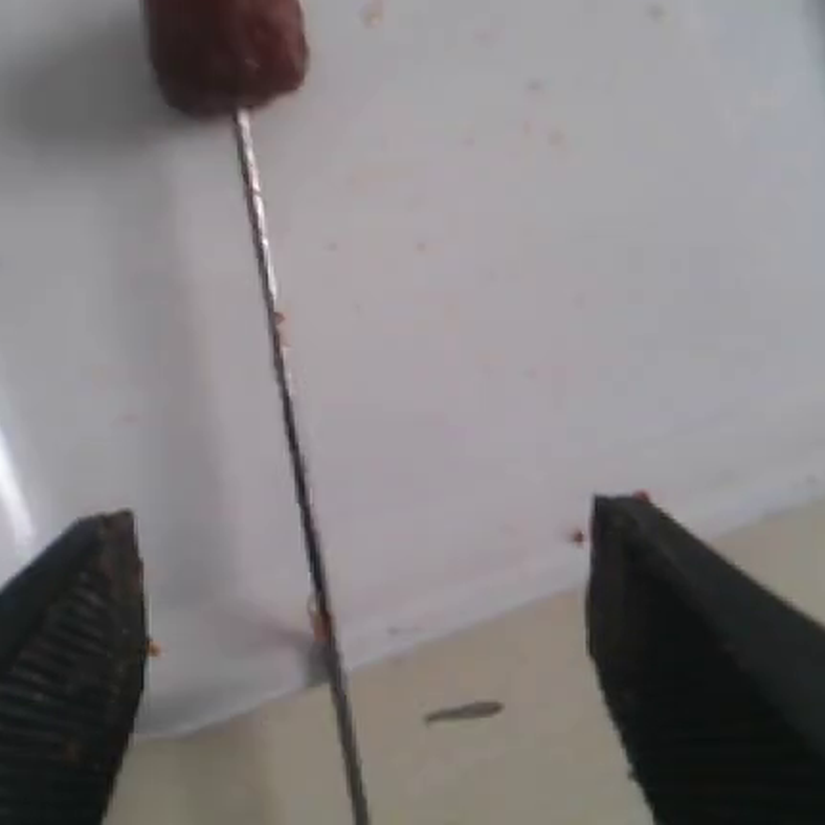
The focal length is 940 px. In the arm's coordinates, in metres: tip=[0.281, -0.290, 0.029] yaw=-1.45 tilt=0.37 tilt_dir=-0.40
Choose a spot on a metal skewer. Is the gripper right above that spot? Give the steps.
Metal skewer: at (328, 644)
Where the gripper would land: (314, 502)
Gap right in the image ≈ 0.001 m
Gap up in the image ≈ -0.021 m
Image right, in the arm's axes = (cos(yaw), sin(yaw)) = (cos(-1.45), sin(-1.45)) = (0.121, -0.993)
Image up, in the arm's axes = (-sin(yaw), cos(yaw)) = (0.993, 0.121)
Move = gap right · image right + gap up · image up = 0.001 · (0.121, -0.993) + (-0.021) · (0.993, 0.121) = (-0.021, -0.004) m
Goal = tip + move = (0.281, -0.290) + (-0.021, -0.004) = (0.260, -0.294) m
Distance to move = √((-0.021)² + (-0.004)²) = 0.021 m
Lined up (within 0.02 m)? 0.021 ≥ 0.02, so no
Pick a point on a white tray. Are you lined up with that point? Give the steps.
White tray: at (613, 169)
Where the gripper would land: (314, 502)
Gap right in the image ≈ 0.053 m
Gap up in the image ≈ 0.057 m
Image right, in the arm's axes = (cos(yaw), sin(yaw)) = (cos(-1.45), sin(-1.45)) = (0.121, -0.993)
Image up, in the arm's axes = (-sin(yaw), cos(yaw)) = (0.993, 0.121)
Move = gap right · image right + gap up · image up = 0.053 · (0.121, -0.993) + 0.057 · (0.993, 0.121) = (0.063, -0.046) m
Goal = tip + move = (0.281, -0.290) + (0.063, -0.046) = (0.344, -0.336) m
Distance to move = √(0.063² + (-0.046)²) = 0.078 m
Lined up (within 0.02 m)? 0.078 ≥ 0.02, so no
